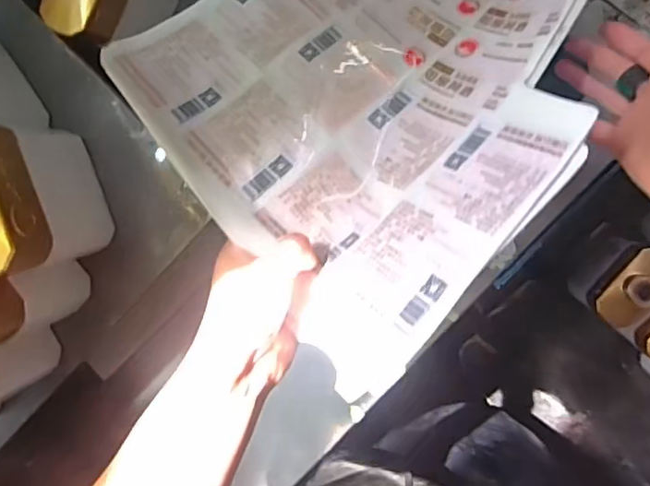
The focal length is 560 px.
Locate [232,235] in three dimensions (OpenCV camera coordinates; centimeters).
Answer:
(-5.9, -0.6, 35.9)

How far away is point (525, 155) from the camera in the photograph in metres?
0.34

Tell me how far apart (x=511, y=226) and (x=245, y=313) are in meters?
0.16

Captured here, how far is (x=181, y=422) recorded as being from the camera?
314mm

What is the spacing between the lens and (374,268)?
343 millimetres

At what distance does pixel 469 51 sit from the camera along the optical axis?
421 millimetres

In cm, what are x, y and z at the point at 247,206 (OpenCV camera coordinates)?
(-5.2, -2.7, 37.8)

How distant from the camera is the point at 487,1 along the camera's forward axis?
1.439 ft

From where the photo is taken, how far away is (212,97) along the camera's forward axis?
1.308ft

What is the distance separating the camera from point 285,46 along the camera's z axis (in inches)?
16.26

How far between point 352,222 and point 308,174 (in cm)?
4.6

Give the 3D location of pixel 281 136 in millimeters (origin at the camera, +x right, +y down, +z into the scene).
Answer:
(-32, -78, 396)

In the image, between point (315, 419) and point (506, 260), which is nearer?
point (506, 260)

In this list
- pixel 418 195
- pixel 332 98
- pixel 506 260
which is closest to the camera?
pixel 418 195

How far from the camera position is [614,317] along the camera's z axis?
0.75 metres

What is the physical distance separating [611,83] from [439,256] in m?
0.21

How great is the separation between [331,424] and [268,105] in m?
0.43

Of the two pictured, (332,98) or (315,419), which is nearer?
(332,98)

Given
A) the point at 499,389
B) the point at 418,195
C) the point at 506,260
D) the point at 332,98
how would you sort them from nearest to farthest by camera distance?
the point at 418,195 → the point at 332,98 → the point at 506,260 → the point at 499,389

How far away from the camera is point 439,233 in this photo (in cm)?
33.6

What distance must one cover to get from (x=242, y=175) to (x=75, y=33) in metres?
0.24

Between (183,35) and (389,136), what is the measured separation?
17.5 cm

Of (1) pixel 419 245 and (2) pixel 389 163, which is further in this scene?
(2) pixel 389 163
